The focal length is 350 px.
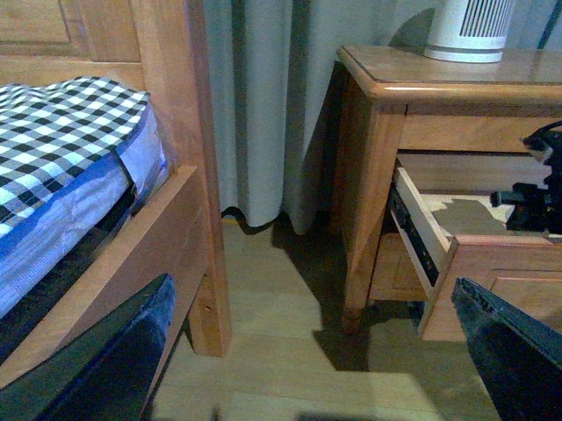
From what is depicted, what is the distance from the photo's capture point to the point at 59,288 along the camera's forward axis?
0.242m

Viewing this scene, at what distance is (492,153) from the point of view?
48.2 cm

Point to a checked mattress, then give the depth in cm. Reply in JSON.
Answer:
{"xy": [61, 148], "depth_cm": 26.5}

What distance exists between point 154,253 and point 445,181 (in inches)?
15.88

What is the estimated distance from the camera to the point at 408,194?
0.415 meters

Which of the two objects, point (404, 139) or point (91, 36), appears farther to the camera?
point (404, 139)

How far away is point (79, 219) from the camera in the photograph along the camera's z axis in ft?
0.875

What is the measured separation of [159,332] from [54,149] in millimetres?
232

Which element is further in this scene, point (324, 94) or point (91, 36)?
point (324, 94)

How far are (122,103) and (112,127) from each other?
5.3 centimetres

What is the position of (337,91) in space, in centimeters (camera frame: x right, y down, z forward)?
(13.1, -28.5, 80.4)

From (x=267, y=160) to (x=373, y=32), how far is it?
1.215 feet

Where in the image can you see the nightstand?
(440, 74)

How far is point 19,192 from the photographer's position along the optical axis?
0.218 m

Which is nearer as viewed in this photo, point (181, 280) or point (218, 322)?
point (181, 280)

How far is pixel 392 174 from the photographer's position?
488mm

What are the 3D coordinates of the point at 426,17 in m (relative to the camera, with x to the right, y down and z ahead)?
(0.309, -0.422, 0.737)

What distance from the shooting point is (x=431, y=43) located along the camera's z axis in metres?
0.587

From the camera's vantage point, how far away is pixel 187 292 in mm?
422
